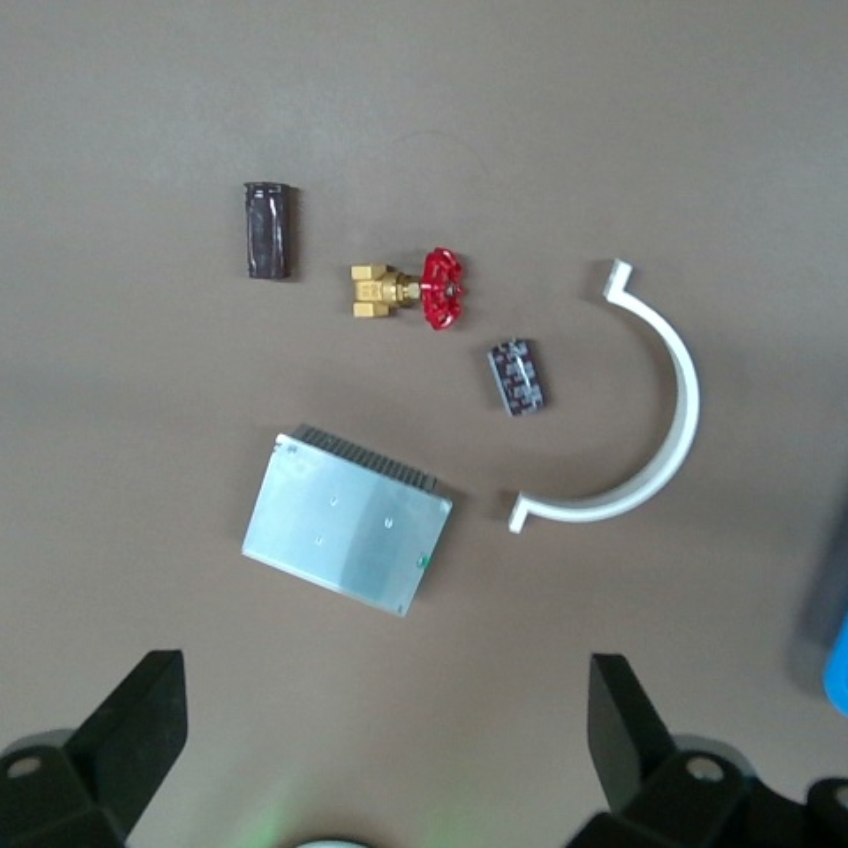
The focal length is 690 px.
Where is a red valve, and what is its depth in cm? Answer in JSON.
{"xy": [442, 290], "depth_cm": 43.1}
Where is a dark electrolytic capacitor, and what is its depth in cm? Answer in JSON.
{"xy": [269, 198], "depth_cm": 44.5}
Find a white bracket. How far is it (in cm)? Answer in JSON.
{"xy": [638, 490], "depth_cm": 47.3}
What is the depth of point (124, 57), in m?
0.450
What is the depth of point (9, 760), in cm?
10.5
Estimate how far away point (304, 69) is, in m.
0.441
